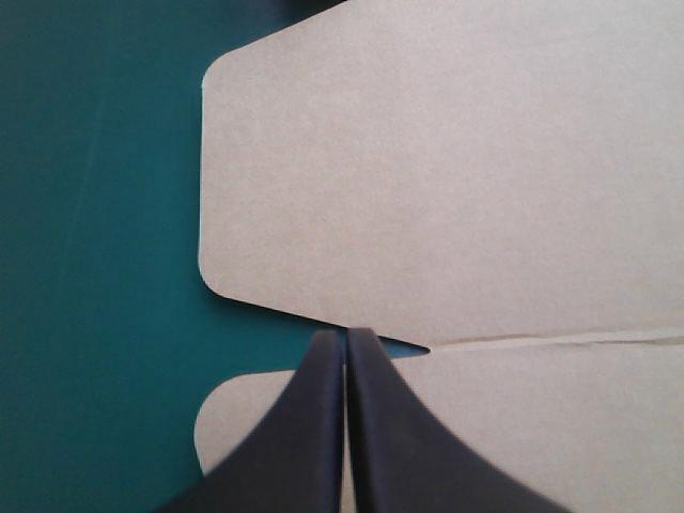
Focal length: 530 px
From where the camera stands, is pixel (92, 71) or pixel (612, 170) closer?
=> Pixel (612, 170).
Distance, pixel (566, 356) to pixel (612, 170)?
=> 7.7 cm.
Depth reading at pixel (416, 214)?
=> 22.0 cm.
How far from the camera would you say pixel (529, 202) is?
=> 21.4 cm.
